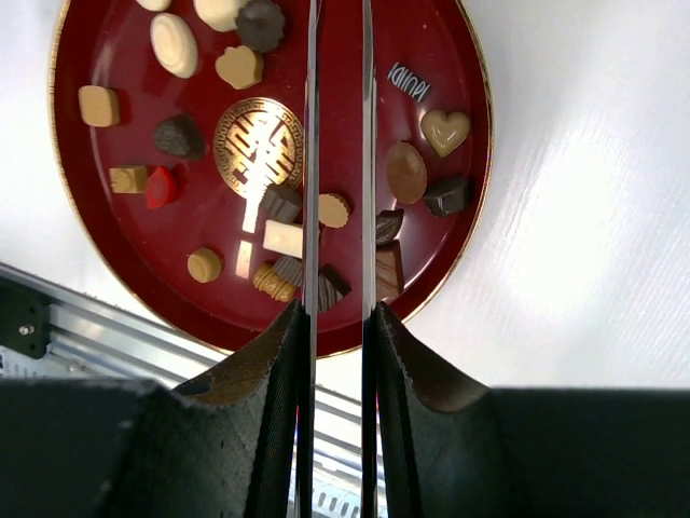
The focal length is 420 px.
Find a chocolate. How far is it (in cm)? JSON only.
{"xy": [449, 196], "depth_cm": 24.6}
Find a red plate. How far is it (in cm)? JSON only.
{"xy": [104, 45], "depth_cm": 29.1}
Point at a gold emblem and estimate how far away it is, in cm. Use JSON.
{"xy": [257, 140], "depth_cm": 28.7}
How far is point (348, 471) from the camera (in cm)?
36.1
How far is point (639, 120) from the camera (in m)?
0.234
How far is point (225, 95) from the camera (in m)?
0.283
